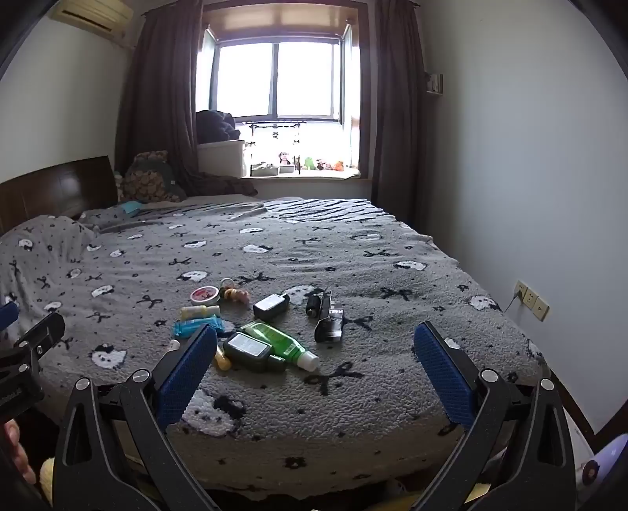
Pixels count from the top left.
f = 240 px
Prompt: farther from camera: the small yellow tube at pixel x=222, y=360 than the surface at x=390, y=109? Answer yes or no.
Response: no

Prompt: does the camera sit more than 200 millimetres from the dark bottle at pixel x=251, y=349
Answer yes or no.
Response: yes

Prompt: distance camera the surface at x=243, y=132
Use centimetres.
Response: 203.5

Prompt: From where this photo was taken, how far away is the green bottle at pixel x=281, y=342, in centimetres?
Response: 38.4

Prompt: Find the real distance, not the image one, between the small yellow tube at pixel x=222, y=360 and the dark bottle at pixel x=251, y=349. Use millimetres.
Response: 52

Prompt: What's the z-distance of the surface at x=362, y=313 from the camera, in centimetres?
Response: 47.6

